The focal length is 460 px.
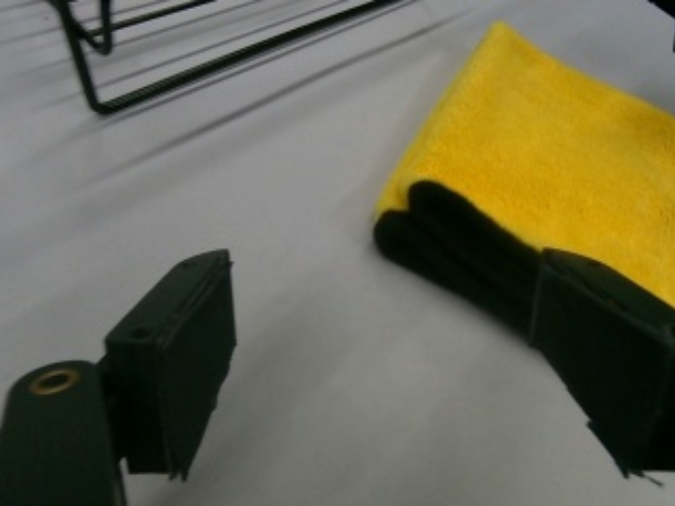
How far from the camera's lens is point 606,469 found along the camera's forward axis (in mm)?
146

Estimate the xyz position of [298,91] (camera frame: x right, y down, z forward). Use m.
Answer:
(-0.017, -0.071, 0.202)

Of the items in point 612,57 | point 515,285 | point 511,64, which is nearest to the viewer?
point 515,285

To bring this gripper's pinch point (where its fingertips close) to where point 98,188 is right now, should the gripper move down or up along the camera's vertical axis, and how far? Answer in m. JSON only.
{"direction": "up", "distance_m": 0.029}

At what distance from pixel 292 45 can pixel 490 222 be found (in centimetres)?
13.1

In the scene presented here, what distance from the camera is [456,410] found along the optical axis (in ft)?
0.47

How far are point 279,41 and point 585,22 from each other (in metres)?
0.22

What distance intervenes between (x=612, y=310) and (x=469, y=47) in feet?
0.73

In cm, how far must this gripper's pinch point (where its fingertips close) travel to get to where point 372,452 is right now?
5.3

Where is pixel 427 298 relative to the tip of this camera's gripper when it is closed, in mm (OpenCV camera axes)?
(22, 9, 50)

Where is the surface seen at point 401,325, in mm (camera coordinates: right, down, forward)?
(22, 25, 155)

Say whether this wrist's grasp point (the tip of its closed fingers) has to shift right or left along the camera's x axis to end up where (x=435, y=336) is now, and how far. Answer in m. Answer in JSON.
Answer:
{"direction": "right", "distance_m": 0.024}

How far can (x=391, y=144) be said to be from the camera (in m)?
0.20

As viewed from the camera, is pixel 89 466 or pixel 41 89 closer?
pixel 89 466

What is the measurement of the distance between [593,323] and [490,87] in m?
0.17

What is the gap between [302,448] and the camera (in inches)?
5.05

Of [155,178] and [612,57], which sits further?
[612,57]

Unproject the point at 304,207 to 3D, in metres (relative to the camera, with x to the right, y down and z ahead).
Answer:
(-0.012, -0.017, 0.171)

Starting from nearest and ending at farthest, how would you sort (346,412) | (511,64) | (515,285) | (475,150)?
(346,412) < (515,285) < (475,150) < (511,64)

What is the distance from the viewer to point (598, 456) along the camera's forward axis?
0.15 metres

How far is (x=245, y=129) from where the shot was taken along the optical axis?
0.18m

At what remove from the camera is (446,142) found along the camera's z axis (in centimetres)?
19.1

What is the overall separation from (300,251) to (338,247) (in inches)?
0.56

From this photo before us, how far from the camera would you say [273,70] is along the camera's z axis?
0.21m

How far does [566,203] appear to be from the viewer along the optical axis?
0.629ft

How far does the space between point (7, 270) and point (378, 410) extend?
0.12m

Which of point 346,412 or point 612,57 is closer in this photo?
point 346,412
